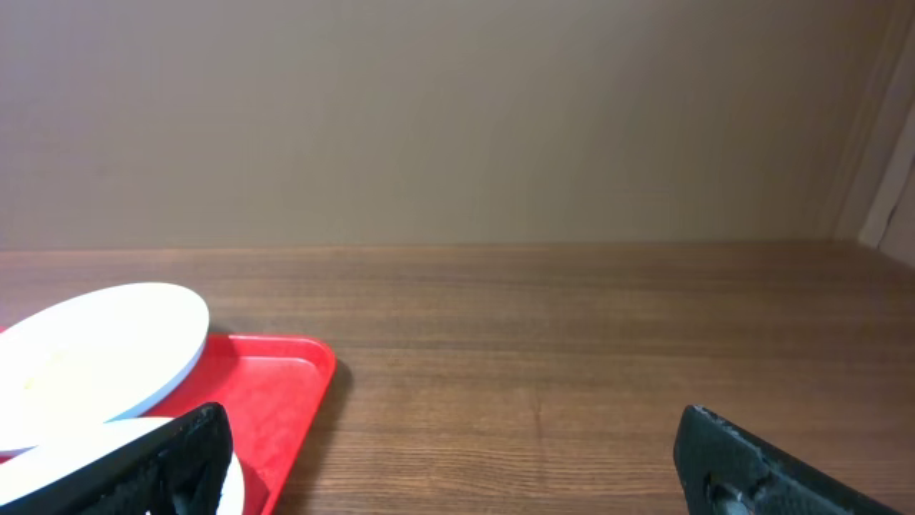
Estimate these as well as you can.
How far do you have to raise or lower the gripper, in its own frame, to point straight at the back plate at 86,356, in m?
Down: 0.175 m.
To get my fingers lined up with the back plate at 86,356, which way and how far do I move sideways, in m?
Left: 0.321 m.
